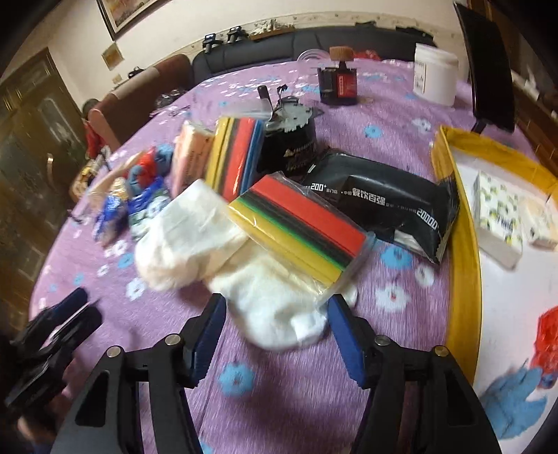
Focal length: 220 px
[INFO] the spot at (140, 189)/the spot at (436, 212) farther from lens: spot at (140, 189)
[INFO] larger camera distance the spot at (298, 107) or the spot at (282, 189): spot at (298, 107)
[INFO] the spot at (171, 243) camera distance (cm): 12.3
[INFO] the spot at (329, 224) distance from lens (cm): 12.5
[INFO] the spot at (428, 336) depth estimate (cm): 9.7
